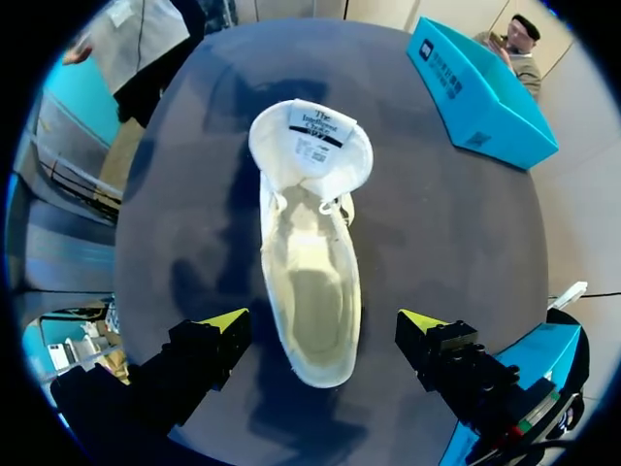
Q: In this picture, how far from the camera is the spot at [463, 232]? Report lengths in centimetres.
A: 27.1 cm.
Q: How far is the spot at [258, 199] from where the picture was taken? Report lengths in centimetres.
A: 26.0 cm.
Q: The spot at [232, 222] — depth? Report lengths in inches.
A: 9.9 in.
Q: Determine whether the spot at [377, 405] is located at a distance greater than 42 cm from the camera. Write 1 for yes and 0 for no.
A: 0
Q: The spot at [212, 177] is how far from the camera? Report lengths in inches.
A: 10.3 in.
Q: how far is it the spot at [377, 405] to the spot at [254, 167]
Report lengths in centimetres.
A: 39.2 cm.
